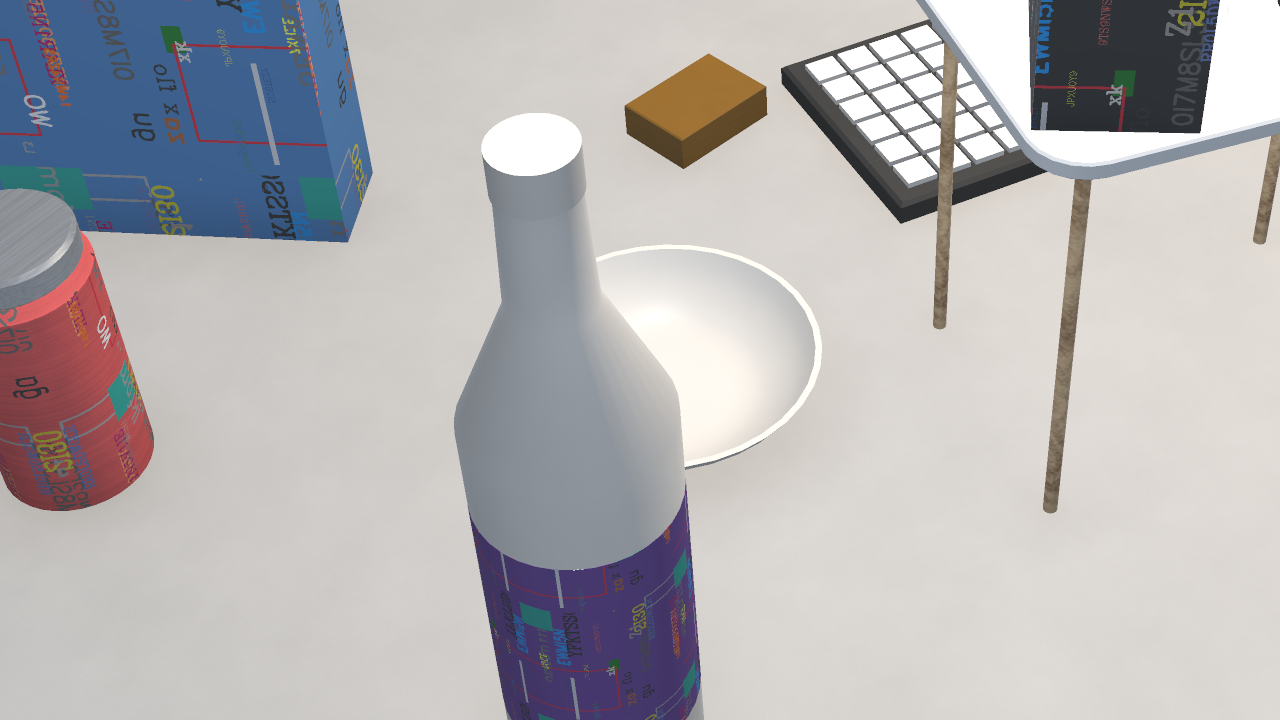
The box at (696, 110) — depth?

1.096 m.

The bottle at (573, 463) — depth?

0.683 m.

The spot at pixel (359, 167) — depth?

1.083 m.

The spot at pixel (329, 708) — depth?

0.864 m.

The spot at pixel (678, 73) — depth?

1.119 m.

The spot at pixel (192, 578) — depth?

0.919 m.

